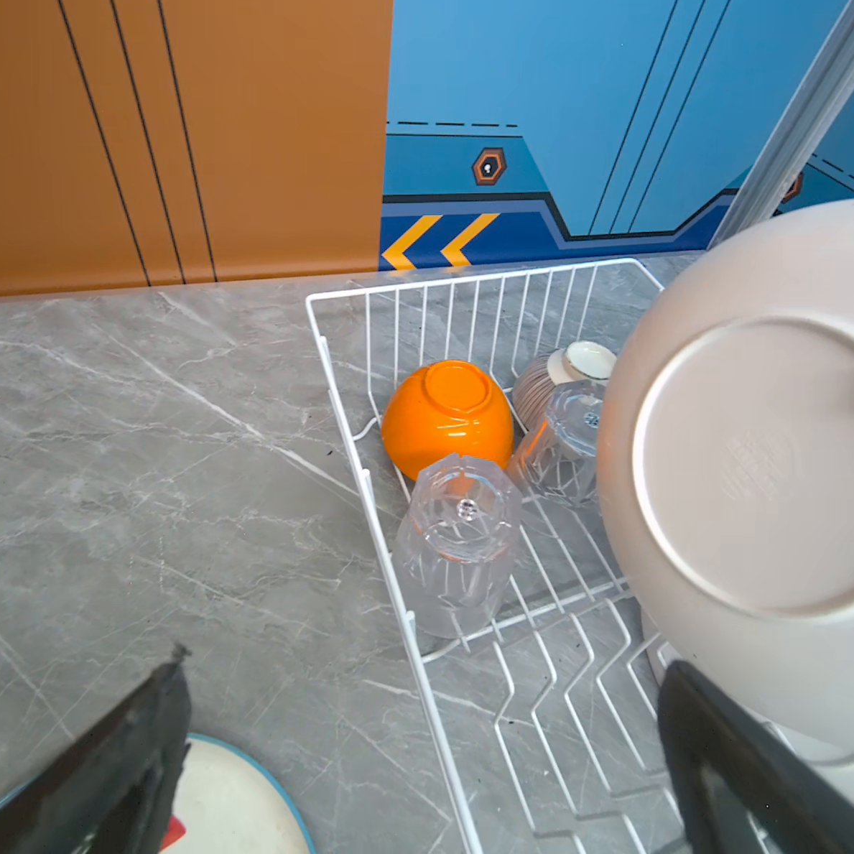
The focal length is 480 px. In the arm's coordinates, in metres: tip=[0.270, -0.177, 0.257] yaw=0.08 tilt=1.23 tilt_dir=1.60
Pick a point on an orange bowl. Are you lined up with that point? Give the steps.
Orange bowl: pixel (447, 412)
Spot straight below the gripper: (355, 834)
Offset right in the picture: about 0.043 m
Offset up in the picture: about 0.228 m
Picture right, in the arm's axes = (cos(yaw), sin(yaw)) = (cos(0.08), sin(0.08)) = (0.997, 0.080)
Picture up, in the arm's axes = (-sin(yaw), cos(yaw)) = (-0.080, 0.997)
Move = offset right * picture right + offset up * picture up = 0.043 * (0.997, 0.080) + 0.228 * (-0.080, 0.997) = (0.025, 0.231) m
Goal = tip + move = (0.270, -0.177) + (0.025, 0.231) = (0.295, 0.054) m
Distance to move = sqrt(0.025^2 + 0.231^2) = 0.232 m
Lined up (within 0.02 m)? 0.232 >= 0.02, so no
